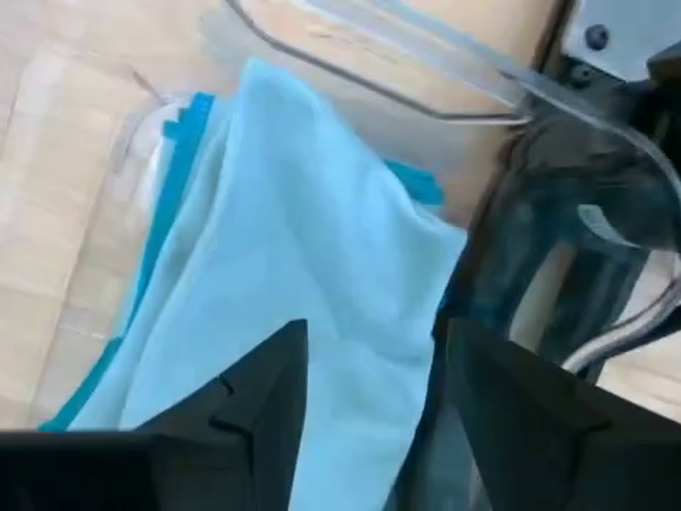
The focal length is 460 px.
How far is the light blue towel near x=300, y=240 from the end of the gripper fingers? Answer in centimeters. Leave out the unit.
7.4
